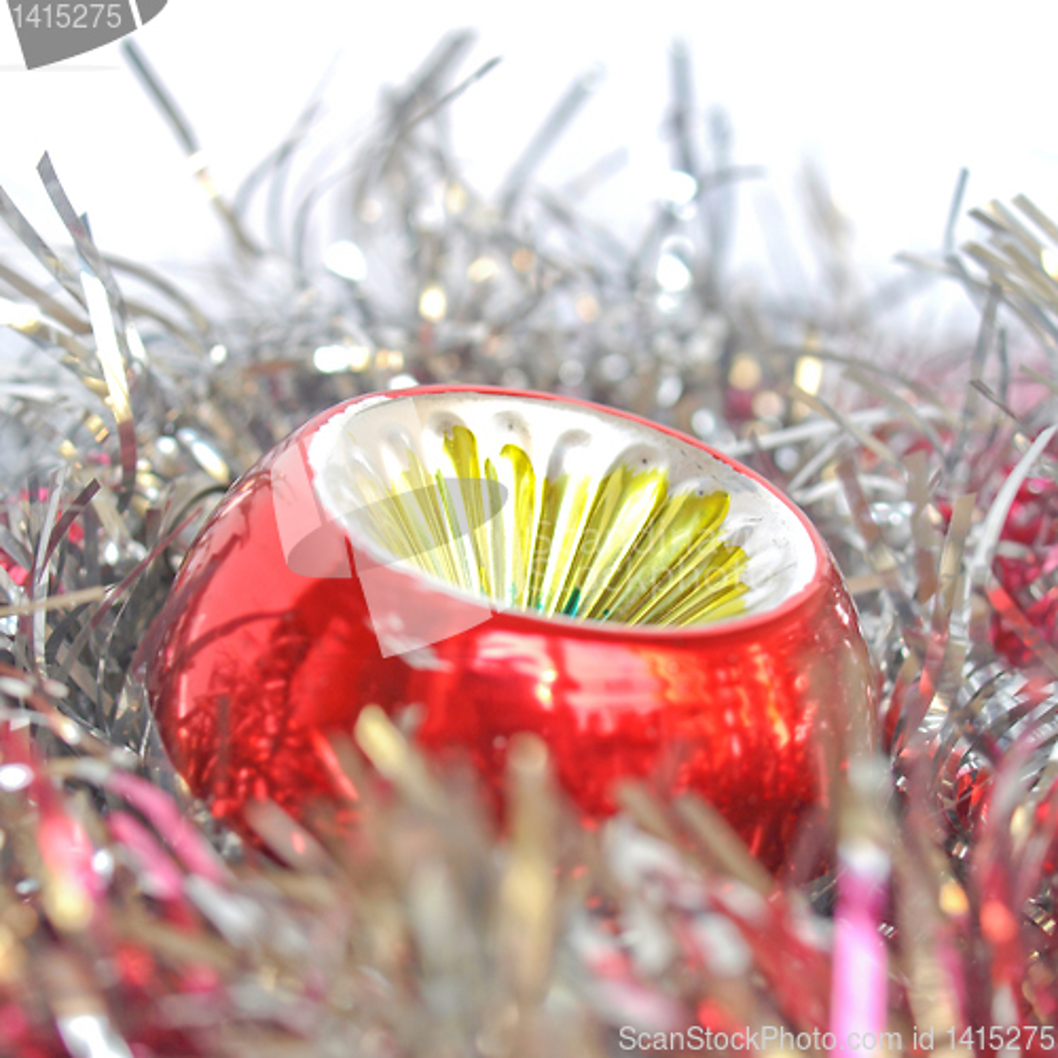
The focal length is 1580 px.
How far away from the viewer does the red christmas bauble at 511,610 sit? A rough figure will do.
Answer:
About 13 centimeters
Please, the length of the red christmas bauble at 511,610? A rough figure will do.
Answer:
About 6 centimeters
